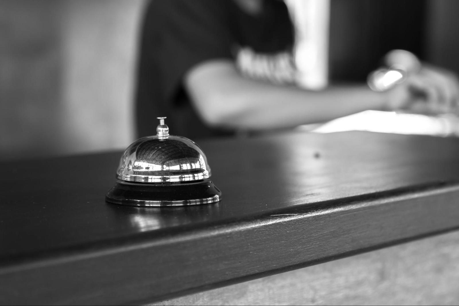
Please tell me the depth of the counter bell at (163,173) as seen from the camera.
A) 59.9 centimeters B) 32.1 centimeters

A

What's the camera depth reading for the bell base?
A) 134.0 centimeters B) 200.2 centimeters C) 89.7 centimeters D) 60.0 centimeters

D

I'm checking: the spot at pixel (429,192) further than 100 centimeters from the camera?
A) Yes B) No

B

